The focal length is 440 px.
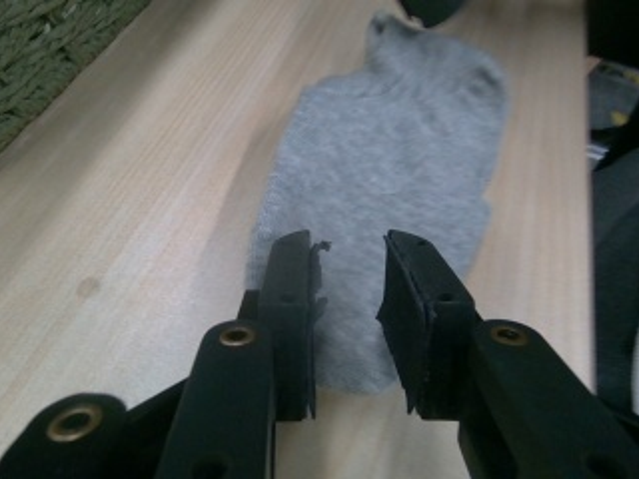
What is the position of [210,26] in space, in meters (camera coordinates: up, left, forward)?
(0.092, 0.047, 0.185)

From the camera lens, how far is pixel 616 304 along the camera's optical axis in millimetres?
219

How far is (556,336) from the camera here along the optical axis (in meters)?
0.141

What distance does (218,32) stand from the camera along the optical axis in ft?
0.604

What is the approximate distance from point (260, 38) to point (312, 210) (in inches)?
3.77

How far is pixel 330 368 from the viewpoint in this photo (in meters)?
0.103

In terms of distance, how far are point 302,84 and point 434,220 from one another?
0.080 meters

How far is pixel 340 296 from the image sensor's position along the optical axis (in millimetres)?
116

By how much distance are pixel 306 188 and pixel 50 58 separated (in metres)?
0.098

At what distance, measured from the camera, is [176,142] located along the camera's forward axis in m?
0.152

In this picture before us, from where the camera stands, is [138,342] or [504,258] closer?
[138,342]

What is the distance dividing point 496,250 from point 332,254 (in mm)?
65

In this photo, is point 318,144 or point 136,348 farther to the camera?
point 318,144

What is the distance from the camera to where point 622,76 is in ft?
4.175

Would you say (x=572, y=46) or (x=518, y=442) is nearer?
(x=518, y=442)

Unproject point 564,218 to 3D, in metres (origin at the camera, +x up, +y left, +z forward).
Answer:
(0.008, -0.093, 0.167)

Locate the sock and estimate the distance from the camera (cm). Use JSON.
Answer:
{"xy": [394, 150], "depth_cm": 16.2}

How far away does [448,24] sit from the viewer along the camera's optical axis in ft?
0.714
